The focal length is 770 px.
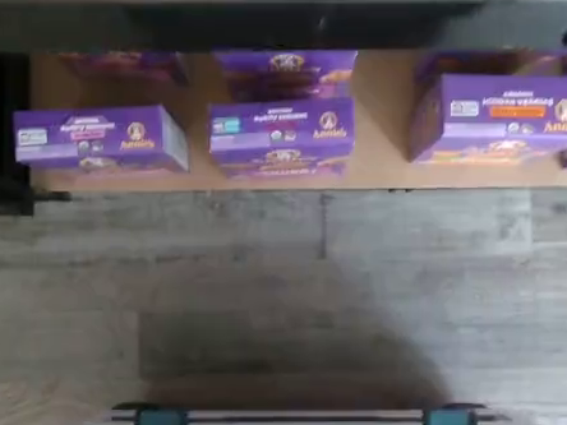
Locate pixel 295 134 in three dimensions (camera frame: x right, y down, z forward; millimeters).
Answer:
(11, -73, 723)

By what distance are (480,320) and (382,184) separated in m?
0.221

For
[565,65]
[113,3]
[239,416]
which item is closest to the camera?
[113,3]

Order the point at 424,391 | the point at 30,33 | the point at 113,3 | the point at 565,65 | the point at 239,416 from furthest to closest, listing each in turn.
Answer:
1. the point at 424,391
2. the point at 565,65
3. the point at 239,416
4. the point at 30,33
5. the point at 113,3

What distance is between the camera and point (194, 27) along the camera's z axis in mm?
312

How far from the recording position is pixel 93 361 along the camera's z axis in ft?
3.232

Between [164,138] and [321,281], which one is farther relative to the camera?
[321,281]

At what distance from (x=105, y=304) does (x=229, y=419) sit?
362 mm

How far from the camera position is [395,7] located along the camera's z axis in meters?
0.292

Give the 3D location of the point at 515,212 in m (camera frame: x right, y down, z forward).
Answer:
(0.296, 0.000, 0.986)

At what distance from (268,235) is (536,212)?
1.128 feet

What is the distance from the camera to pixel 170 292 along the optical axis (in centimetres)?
98.9

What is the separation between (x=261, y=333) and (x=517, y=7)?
735 mm

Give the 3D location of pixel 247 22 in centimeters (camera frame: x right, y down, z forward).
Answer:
(-1.4, -7.5, 30.6)

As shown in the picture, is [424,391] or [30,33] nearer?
[30,33]

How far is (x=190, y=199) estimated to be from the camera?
1.000m

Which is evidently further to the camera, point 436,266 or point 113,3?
point 436,266

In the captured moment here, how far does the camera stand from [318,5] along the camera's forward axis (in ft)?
0.953

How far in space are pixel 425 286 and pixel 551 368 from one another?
18.5 cm

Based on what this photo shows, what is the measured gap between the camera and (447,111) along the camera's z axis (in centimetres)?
72.0

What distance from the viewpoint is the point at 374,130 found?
92.8 centimetres

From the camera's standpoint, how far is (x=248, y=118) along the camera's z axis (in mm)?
722

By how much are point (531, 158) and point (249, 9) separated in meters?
0.688
